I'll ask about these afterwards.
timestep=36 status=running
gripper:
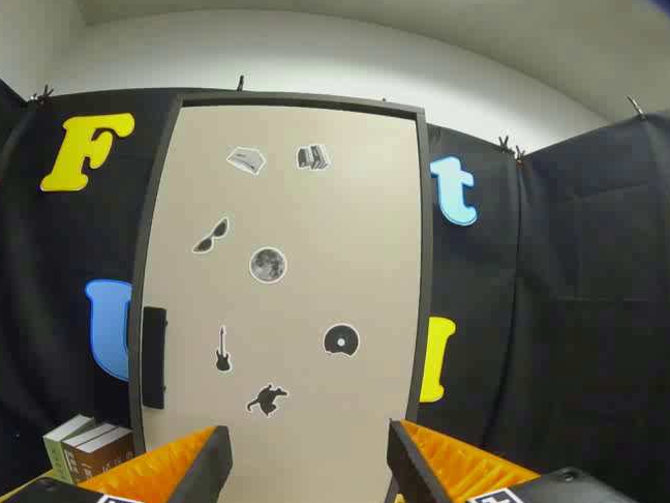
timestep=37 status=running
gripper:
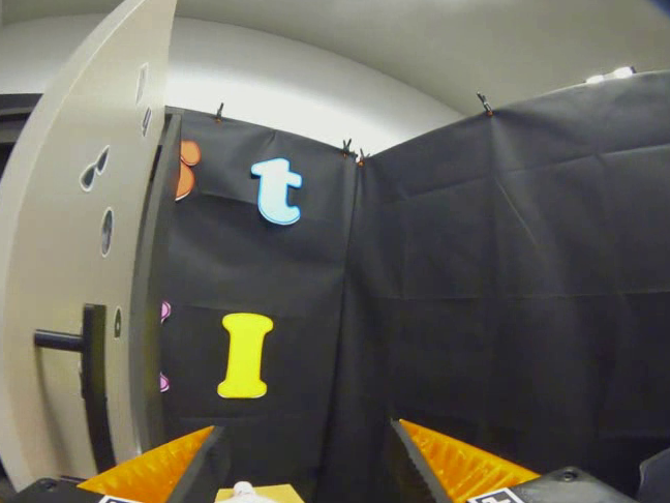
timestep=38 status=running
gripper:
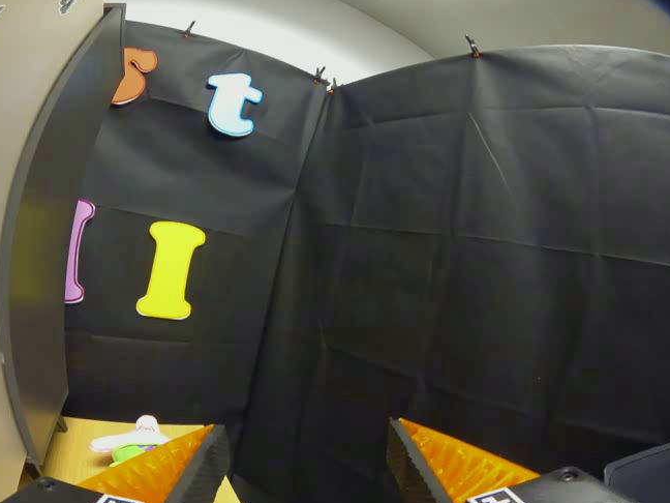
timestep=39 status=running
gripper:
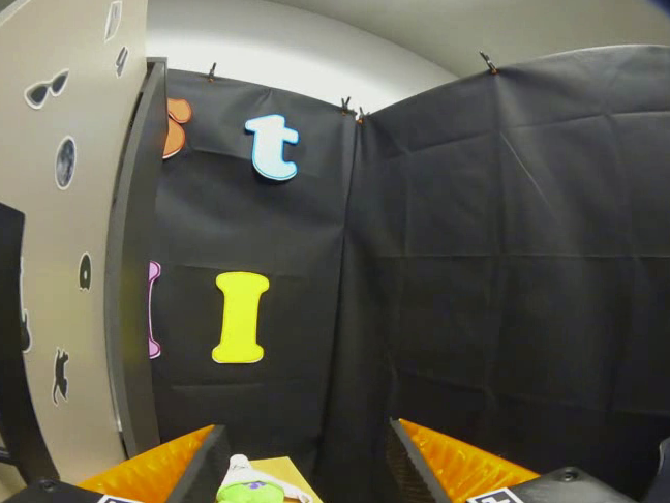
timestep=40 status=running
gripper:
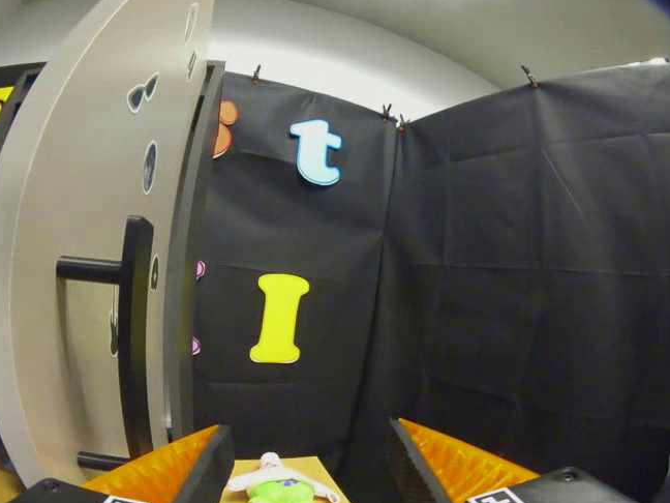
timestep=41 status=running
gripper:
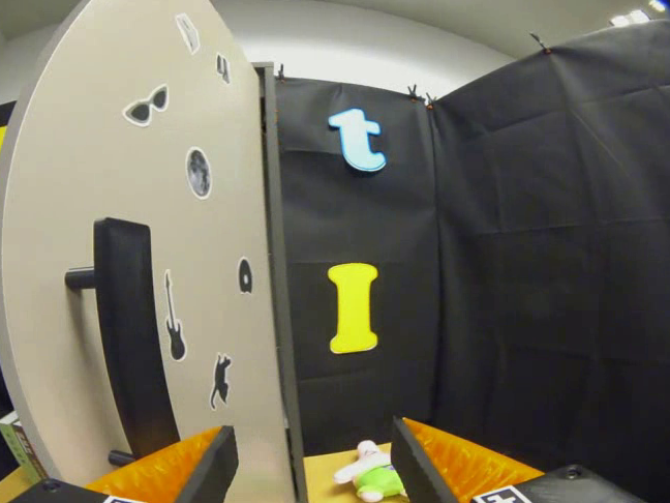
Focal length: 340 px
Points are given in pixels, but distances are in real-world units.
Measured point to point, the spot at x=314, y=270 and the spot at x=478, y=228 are 60.7 cm apart.
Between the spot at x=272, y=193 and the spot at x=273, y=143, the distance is 8.9 cm.
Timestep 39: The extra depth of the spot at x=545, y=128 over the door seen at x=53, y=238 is 49.2 cm.
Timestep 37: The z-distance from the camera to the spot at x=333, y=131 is 150.3 cm.
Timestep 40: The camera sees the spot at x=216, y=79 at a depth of 44.6 cm.
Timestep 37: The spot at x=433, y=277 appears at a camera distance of 97.0 cm.
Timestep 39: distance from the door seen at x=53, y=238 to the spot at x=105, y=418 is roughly 27.0 cm
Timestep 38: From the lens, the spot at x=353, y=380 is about 87.6 cm away.
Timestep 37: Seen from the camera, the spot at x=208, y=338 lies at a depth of 95.3 cm.
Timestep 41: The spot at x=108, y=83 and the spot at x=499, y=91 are 119.4 cm apart.
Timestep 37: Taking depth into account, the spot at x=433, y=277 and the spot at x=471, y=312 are 18.3 cm apart.
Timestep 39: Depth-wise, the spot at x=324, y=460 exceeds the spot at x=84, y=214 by 94.5 cm.
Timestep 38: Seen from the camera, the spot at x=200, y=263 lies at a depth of 103.2 cm.
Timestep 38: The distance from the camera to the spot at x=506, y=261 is 63.6 cm.
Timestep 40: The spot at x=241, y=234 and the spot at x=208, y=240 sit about 11.1 cm from each other.
